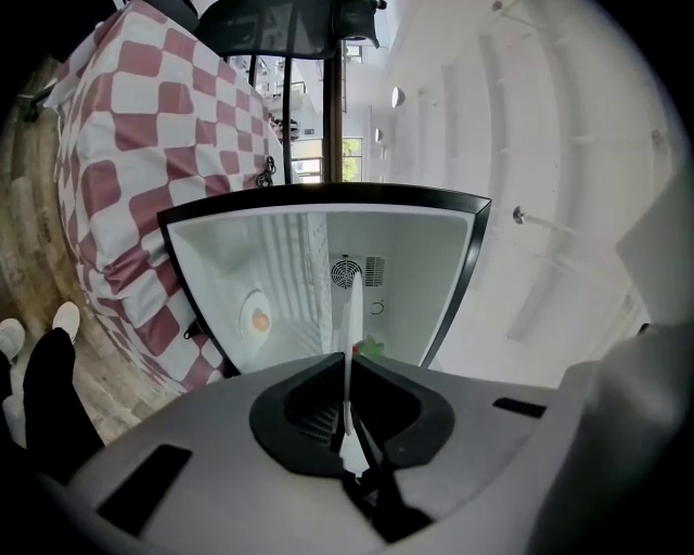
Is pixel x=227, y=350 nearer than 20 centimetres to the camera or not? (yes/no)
no
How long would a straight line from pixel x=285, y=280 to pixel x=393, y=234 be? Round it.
31 centimetres
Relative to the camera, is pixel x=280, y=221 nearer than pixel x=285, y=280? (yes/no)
yes
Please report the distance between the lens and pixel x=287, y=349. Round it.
41 centimetres
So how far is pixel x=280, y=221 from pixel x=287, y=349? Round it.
33 centimetres
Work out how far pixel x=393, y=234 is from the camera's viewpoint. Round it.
37 centimetres
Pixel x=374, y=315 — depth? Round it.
49 centimetres
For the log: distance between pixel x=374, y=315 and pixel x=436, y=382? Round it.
44 centimetres
